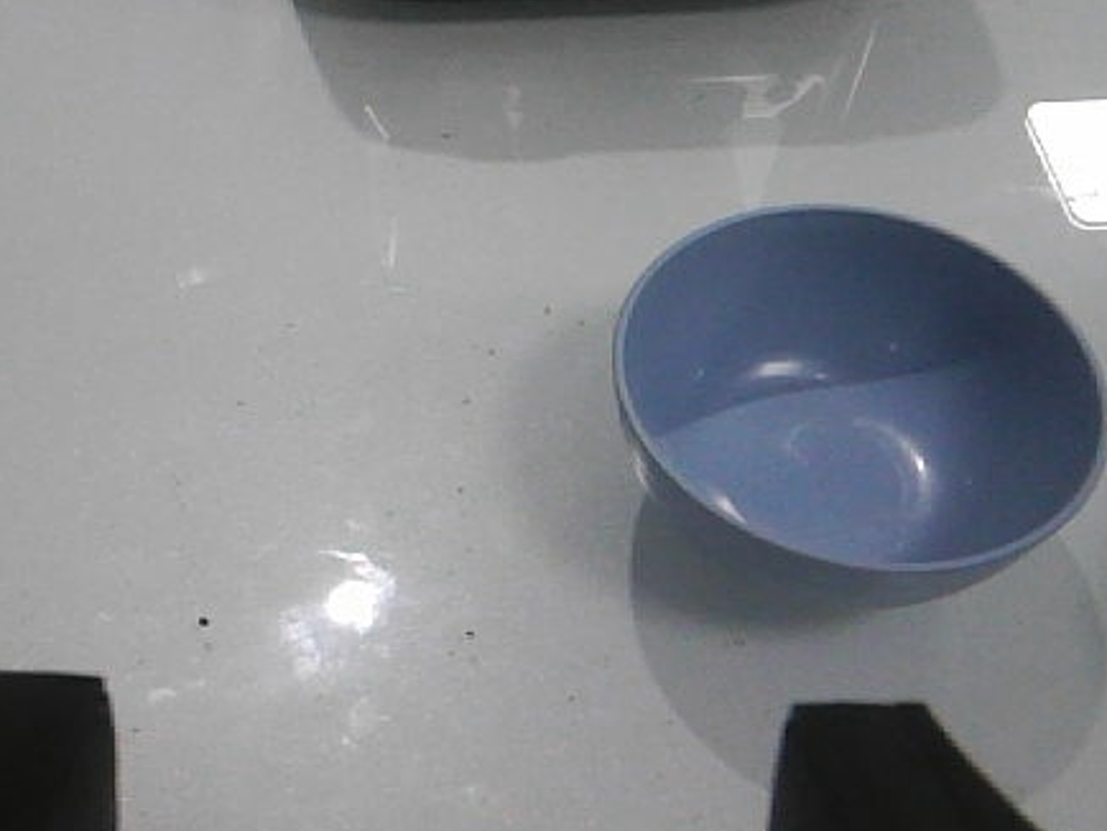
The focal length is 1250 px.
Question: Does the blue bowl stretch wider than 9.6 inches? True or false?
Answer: False

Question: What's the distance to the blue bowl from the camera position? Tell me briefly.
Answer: About 15.9 inches.

